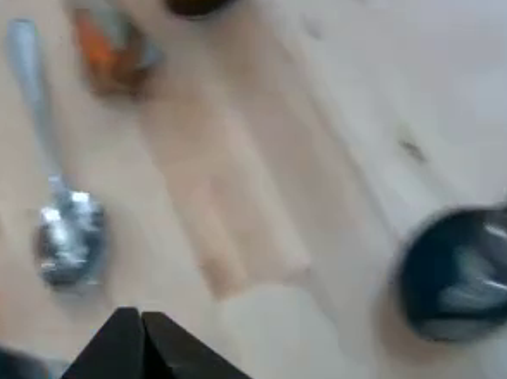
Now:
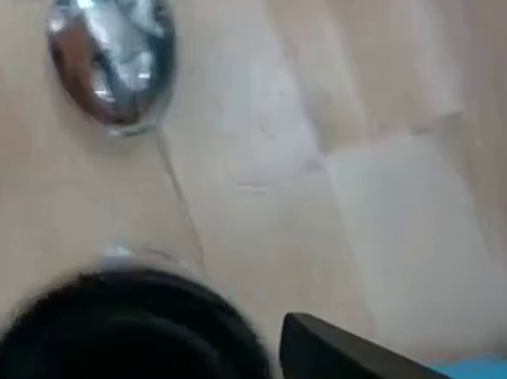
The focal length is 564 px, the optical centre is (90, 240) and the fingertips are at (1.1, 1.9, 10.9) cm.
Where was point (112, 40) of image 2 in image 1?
[65, 238]
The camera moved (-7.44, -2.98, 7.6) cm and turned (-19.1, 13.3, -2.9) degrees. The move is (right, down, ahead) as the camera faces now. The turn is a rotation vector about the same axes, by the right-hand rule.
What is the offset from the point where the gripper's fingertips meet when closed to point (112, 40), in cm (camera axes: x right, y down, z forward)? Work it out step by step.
Match in image 1: (65, 238)
Lens distortion: small
With the camera's turn undone = (65, 238) rotated by (19.1, -13.3, 2.9) degrees = (-72, 32)
Disparity in x = -72 - 112 = -184 px
Pixels from centre = -72 - 90 = -162 px
Depth = (focal length · move right - pixels from centre · move ahead) / disparity = (564 · (-7.44) - (-162) · 7.6) / (-184) = (-4196.16 - (-1231.2)) / (-184) = -2964.96 / (-184) = 16.1 cm
Right of the camera = (x - centre x) · depth / focal length = (112 - 90) · 16.1 / 564 = 0.6 cm
Down from the camera = (y - centre y) · depth / focal length = (40 - 240) · 16.1 / 564 = -5.7 cm
From the fingertips = (right, down, depth) - fingertips = (0.6, -5.7, 16.1) - (1.1, 1.9, 10.9) = (-0.5, -7.6, 5.2) cm
Would the fingertips close on that exact spot? no
